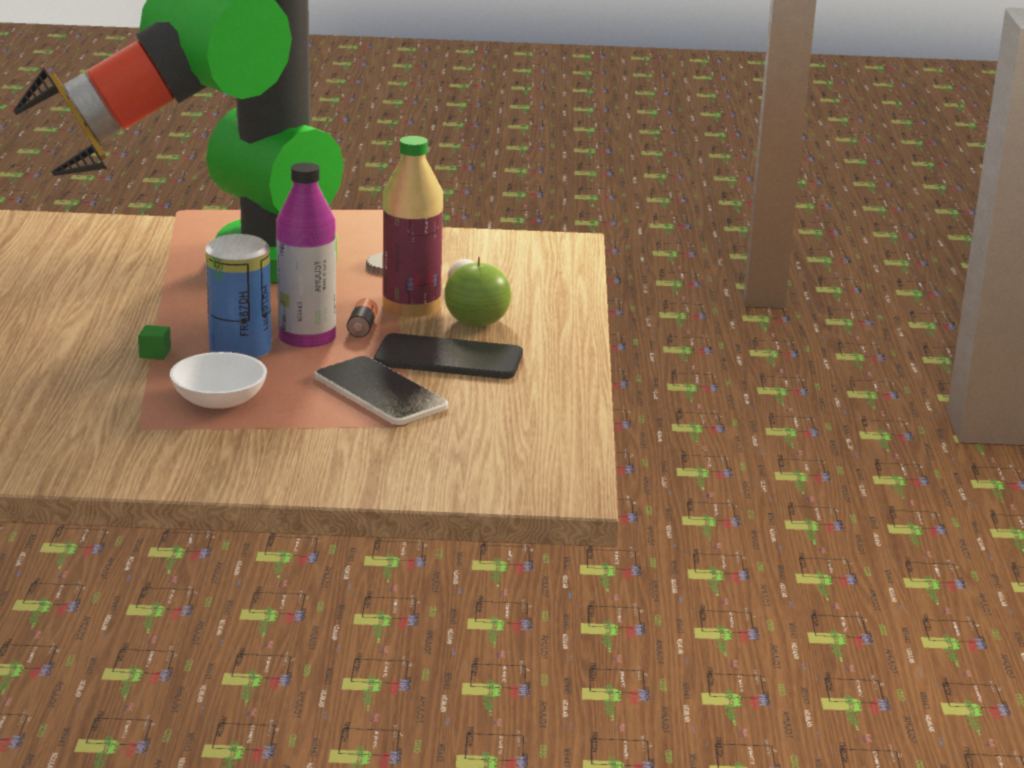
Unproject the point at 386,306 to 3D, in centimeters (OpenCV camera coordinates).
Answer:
(-14.0, -8.7, 218.5)

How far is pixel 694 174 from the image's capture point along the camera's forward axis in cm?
547.3

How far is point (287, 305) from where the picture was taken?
2.077m

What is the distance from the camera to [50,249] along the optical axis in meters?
2.319

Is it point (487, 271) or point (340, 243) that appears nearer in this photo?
point (487, 271)

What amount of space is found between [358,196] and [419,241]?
122.91 inches

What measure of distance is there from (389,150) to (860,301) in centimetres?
155.2

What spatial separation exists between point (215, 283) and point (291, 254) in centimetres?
8.8

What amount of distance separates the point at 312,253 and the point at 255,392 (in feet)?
0.598

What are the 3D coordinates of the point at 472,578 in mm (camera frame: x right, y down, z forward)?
(-70, 347, 3481)

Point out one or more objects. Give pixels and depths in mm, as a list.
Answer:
- bottle (306,262): 2049 mm
- phone (381,390): 1984 mm

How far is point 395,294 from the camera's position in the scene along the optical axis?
216.7cm

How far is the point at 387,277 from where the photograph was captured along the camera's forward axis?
85.35 inches

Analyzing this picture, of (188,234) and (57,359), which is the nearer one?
(57,359)

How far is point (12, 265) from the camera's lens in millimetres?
2271

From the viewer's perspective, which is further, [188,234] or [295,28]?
[188,234]

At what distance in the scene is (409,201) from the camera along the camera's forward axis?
6.940 ft

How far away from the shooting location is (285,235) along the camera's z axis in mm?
2043
